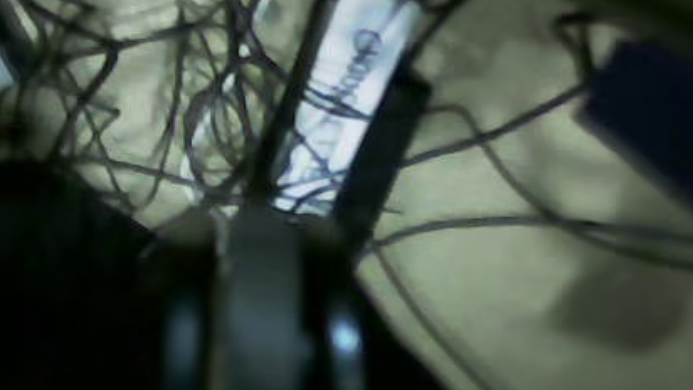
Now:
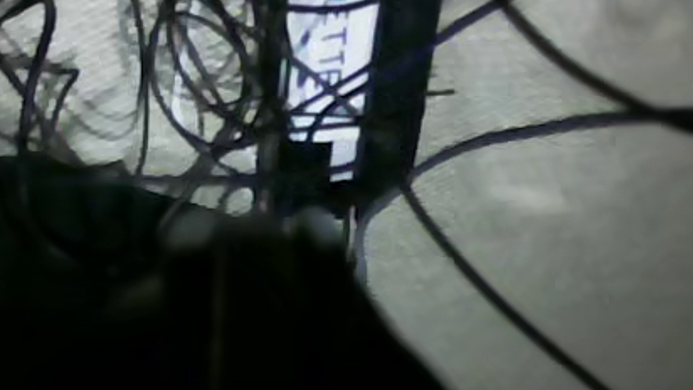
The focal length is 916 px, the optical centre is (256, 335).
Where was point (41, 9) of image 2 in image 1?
[104, 56]
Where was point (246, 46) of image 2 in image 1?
[252, 132]
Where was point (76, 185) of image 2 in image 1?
[85, 201]
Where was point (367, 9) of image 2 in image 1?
[359, 123]
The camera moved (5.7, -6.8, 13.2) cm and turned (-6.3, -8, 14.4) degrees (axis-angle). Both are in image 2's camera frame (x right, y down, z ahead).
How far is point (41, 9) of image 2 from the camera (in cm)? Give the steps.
Same point in image 1: (104, 56)
Lens distortion: small
Without the rotation = (104, 56) rotated by (6.3, 8, -14.4) degrees = (150, -19)
Shift in x = 150 - 41 = 109 px
Pixels from centre = 150 - 256 = -106 px
Depth = (focal length * move right - pixels from centre * move ahead) / shift = (916 * 5.7 - (-106) * 13.2) / 109 = (5221.2 - (-1399.2)) / 109 = 6620.4 / 109 = 60.7 cm
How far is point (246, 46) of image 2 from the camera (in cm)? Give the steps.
Same point in image 1: (252, 132)
Lens distortion: small
Without the rotation = (252, 132) rotated by (6.3, 8, -14.4) degrees = (316, 14)
Shift in x = 316 - 246 = 70 px
Pixels from centre = 316 - 256 = 60 px
Depth = (focal length * move right - pixels from centre * move ahead) / shift = (916 * 5.7 - 60 * 13.2) / 70 = (5221.2 - 792) / 70 = 4429.2 / 70 = 63.3 cm
